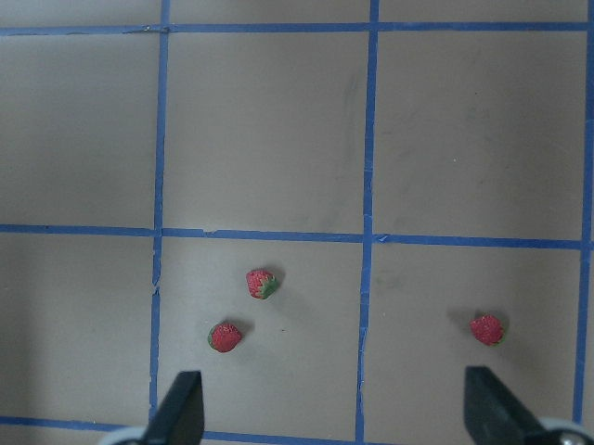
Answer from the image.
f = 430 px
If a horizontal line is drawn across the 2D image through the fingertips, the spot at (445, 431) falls below it.
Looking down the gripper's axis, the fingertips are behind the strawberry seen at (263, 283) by 305 mm.
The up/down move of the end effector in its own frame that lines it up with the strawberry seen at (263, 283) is 39 mm down.
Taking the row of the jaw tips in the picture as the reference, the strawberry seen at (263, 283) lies above it.
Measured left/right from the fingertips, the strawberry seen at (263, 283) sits 54 mm to the left.
